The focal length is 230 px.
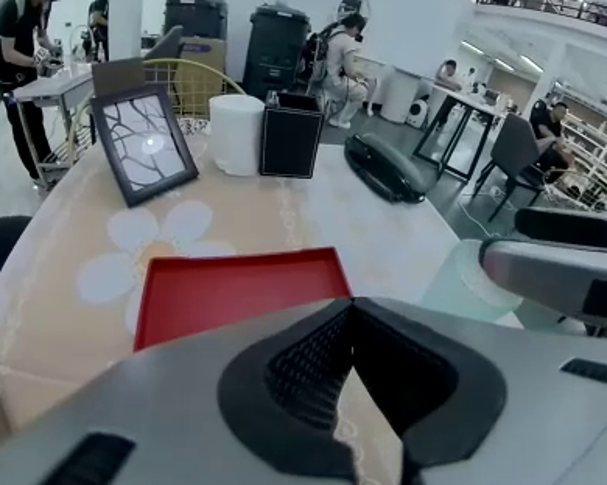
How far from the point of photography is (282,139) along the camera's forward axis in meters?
0.318

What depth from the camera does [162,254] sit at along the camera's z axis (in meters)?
0.253

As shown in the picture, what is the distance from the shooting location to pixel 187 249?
10.36 inches

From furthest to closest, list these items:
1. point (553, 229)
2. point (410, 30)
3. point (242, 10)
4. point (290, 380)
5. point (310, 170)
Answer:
point (410, 30)
point (242, 10)
point (310, 170)
point (553, 229)
point (290, 380)

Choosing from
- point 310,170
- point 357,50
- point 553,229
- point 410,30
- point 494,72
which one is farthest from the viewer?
point 494,72

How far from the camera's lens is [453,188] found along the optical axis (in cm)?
173.3

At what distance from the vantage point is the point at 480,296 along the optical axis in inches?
5.91

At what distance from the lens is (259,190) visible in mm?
344

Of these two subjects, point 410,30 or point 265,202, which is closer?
point 265,202

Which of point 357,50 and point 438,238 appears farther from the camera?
point 357,50

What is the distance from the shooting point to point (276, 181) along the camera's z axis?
0.363m

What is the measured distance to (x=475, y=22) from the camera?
7.913 ft

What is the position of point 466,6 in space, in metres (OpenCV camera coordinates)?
(2.769, -4.084, 2.145)

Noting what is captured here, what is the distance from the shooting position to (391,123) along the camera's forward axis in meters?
2.686

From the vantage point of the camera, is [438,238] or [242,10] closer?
[438,238]

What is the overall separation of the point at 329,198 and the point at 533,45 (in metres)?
5.247

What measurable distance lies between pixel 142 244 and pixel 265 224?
5.77 inches

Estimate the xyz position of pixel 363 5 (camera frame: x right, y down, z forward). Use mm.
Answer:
(604, -2810, 1836)

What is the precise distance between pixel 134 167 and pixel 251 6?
2.754m

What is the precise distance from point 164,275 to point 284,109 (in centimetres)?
24.4

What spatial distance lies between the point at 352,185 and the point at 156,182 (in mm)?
299

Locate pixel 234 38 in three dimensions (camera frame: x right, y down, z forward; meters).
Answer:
(-0.853, -2.101, 1.907)

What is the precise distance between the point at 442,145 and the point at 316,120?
283.8 centimetres
